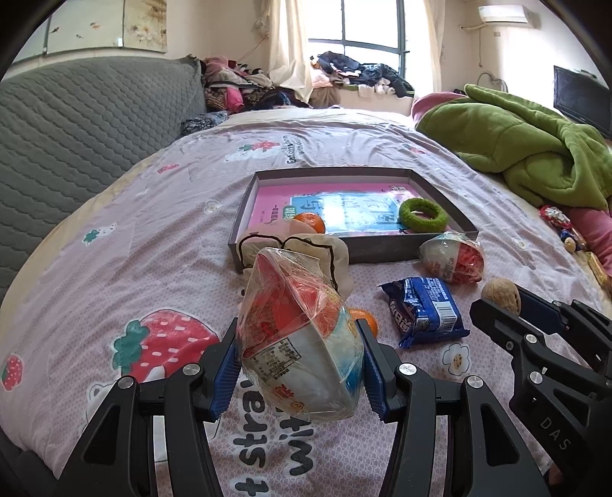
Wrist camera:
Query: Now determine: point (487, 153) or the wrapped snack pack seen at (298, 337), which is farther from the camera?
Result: point (487, 153)
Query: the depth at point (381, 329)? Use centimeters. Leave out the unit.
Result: 17.9
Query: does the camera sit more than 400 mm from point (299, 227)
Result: no
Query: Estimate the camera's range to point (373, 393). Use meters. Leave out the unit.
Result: 0.076
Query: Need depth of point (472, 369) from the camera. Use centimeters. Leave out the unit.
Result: 14.4
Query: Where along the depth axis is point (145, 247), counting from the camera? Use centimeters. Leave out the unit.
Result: 27.8
